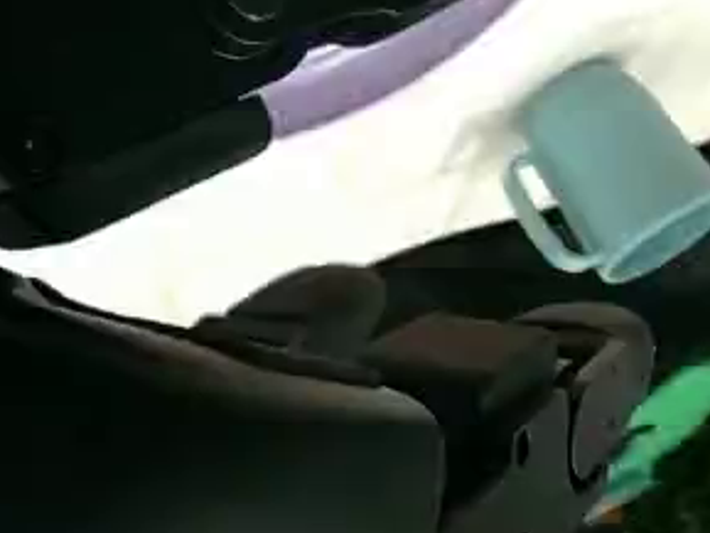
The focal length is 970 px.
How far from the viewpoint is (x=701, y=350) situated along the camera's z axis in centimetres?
99.6

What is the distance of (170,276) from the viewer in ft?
1.507

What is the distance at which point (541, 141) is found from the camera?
492 mm

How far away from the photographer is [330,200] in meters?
0.475

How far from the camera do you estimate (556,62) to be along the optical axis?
18.61 inches

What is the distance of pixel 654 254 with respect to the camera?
0.516 metres

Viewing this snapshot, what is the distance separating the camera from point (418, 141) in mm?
471

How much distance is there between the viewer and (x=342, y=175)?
461 mm

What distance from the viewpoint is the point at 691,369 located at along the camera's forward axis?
0.999 m
